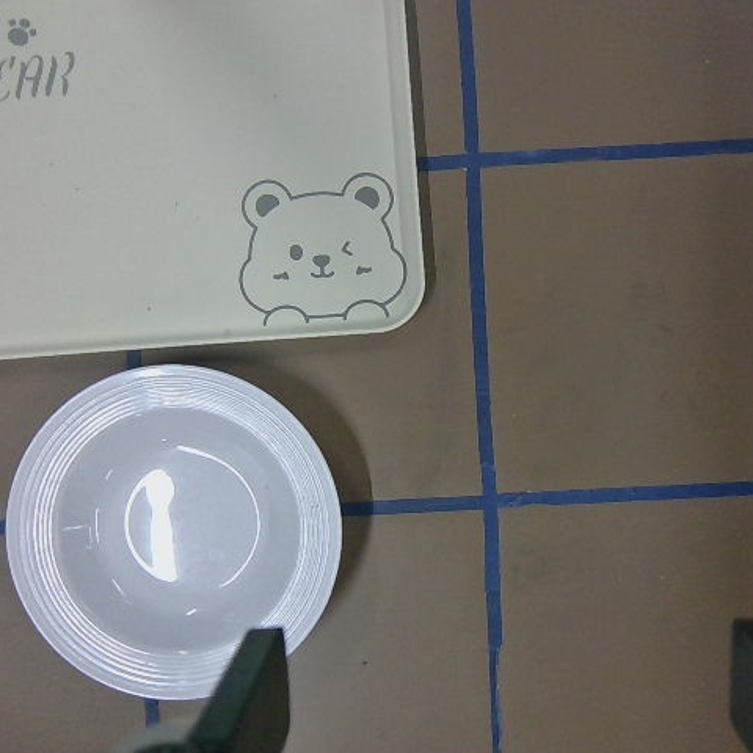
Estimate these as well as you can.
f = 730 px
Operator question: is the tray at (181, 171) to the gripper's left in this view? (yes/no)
Yes.
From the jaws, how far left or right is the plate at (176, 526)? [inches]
Left 8.0 in.
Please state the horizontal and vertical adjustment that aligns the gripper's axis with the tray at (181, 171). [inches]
Left 7.9 in, up 6.6 in.
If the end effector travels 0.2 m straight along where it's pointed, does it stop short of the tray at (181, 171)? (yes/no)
Yes.
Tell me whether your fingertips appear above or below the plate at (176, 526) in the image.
Below.
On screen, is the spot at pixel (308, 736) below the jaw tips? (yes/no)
Yes.
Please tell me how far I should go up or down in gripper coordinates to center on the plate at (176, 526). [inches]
Down 3.1 in.
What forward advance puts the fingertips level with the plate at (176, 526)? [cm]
34.1 cm.
